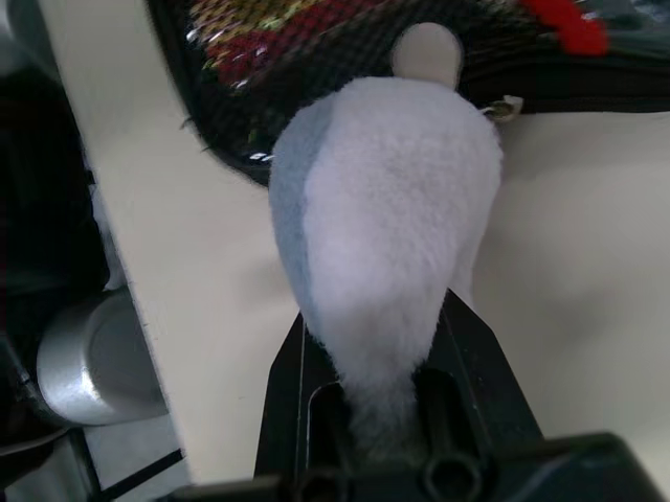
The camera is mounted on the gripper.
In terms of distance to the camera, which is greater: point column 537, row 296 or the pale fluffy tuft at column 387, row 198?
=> Point column 537, row 296.
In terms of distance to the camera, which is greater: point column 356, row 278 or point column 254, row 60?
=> Point column 254, row 60.
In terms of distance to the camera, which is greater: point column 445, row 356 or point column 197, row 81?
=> Point column 197, row 81.
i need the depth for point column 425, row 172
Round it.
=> 6cm.
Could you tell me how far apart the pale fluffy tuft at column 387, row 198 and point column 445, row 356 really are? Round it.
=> 3cm.
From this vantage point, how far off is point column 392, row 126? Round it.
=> 6cm.
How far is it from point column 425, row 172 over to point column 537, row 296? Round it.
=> 8cm.
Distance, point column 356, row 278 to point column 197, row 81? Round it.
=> 10cm.
